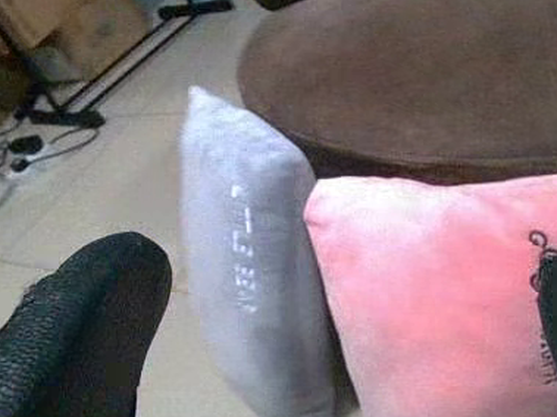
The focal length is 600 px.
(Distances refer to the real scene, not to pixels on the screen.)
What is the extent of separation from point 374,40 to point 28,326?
58.6cm

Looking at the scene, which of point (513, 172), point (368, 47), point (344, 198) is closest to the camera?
point (513, 172)

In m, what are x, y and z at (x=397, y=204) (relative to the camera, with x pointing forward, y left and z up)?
(0.507, -0.101, 0.003)

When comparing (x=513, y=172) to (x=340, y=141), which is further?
(x=340, y=141)

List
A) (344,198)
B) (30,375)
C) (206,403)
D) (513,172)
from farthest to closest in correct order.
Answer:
(206,403) > (344,198) > (513,172) > (30,375)

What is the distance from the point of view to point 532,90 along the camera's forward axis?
479 millimetres

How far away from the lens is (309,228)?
1.848 ft

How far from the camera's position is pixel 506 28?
52.7cm

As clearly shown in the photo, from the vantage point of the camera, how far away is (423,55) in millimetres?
559

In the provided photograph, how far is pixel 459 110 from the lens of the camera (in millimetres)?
510

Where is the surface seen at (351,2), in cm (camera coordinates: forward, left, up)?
(69.6, -8.6, 23.9)

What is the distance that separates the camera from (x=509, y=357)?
46.8 centimetres

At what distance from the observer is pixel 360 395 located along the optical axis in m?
0.599

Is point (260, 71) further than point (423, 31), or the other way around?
point (260, 71)

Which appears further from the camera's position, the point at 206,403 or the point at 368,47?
the point at 206,403

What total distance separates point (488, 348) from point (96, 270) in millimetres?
449

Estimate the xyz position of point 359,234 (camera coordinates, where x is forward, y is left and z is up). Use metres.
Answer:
(0.520, -0.071, -0.023)

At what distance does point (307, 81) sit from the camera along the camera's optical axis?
2.090 ft

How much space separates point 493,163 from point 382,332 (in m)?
0.172

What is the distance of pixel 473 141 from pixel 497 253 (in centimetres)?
10.2

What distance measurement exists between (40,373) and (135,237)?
3.5 cm

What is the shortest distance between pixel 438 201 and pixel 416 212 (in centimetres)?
2.0

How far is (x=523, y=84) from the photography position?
0.485 meters
